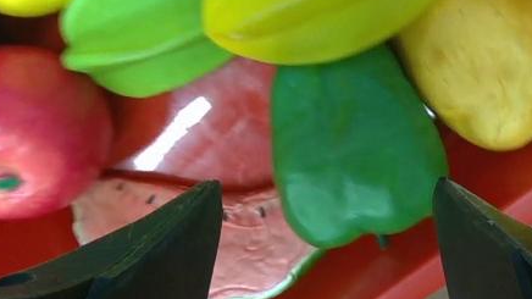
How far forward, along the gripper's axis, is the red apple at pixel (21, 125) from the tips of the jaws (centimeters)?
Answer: 4 centimeters
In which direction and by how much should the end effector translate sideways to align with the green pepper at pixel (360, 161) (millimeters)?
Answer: Right by 13 millimeters
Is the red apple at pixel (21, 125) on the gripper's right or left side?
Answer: Left
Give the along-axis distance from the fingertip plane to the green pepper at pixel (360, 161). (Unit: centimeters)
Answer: 3 centimeters
